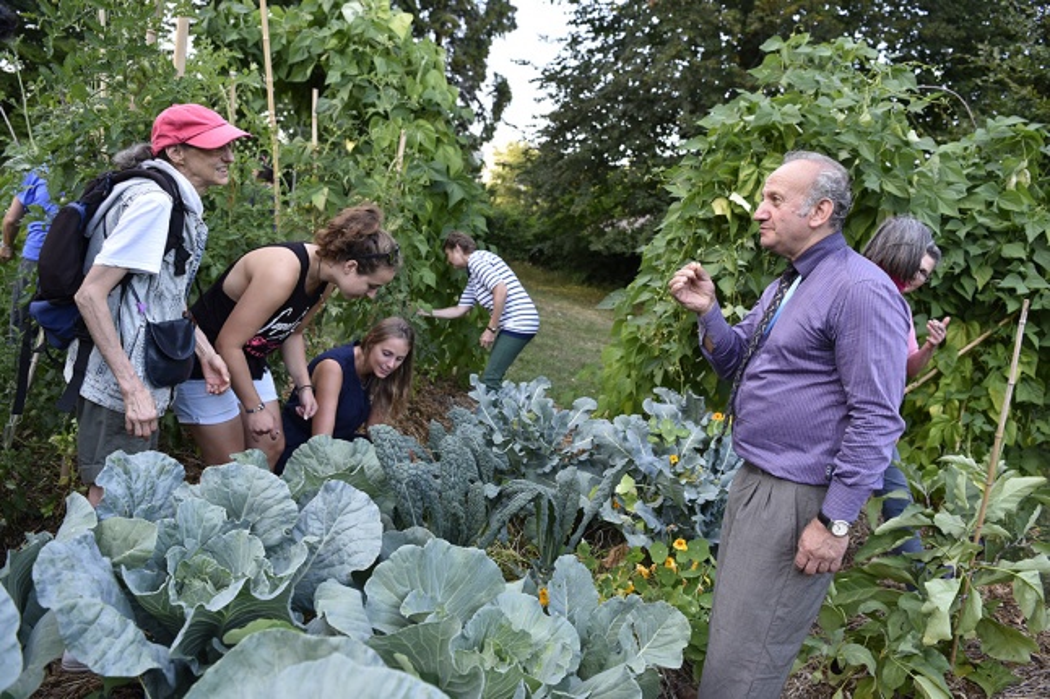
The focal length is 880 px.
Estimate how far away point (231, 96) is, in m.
4.082
